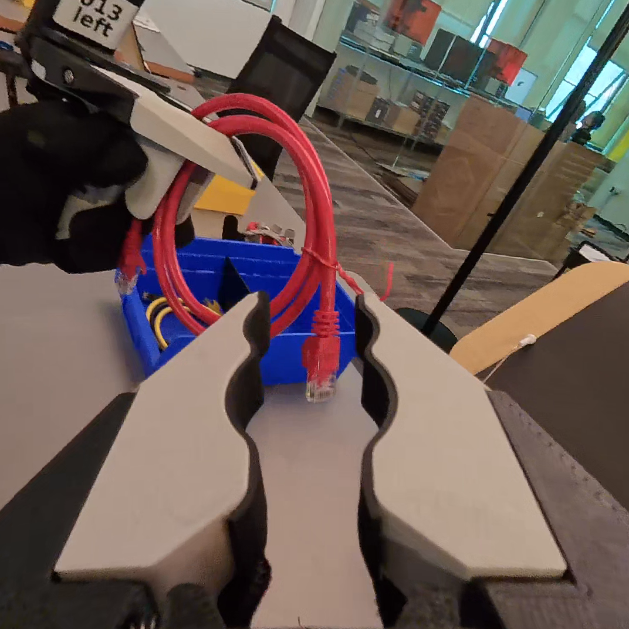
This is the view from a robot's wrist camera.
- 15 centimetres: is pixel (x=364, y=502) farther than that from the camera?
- No.
